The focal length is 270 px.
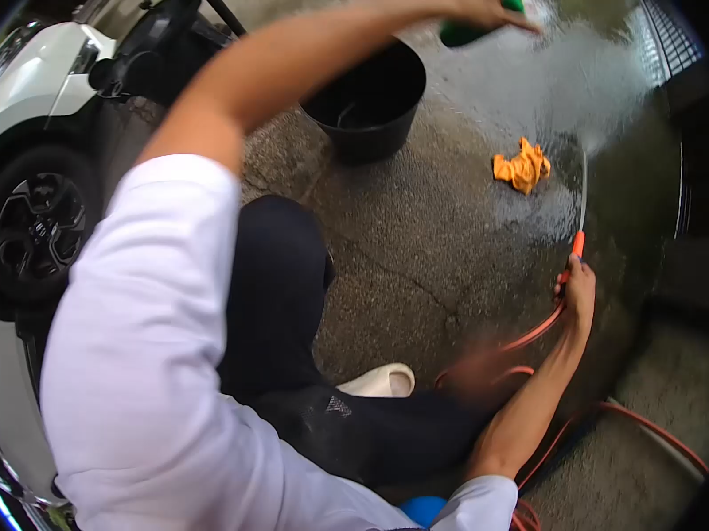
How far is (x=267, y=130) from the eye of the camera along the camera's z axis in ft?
2.25

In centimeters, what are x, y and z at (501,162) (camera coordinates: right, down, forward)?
(38.3, -26.9, 59.8)

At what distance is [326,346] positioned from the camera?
0.71 m

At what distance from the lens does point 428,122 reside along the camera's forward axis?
627 millimetres

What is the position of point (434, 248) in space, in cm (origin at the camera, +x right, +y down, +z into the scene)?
(19.8, -4.2, 65.3)

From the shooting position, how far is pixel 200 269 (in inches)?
4.95

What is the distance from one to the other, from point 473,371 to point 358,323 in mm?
348

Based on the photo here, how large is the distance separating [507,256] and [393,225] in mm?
313

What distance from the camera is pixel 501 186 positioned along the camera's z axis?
0.62 meters

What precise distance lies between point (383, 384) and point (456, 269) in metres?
0.35

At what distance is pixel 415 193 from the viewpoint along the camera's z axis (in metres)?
0.65

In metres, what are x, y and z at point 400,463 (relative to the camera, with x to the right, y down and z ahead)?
(0.097, 0.399, 0.438)

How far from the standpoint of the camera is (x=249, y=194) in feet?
2.32

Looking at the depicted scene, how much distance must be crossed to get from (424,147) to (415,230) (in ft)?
0.72

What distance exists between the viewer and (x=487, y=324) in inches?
25.47

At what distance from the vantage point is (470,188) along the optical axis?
62.8cm

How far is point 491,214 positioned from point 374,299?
376 millimetres
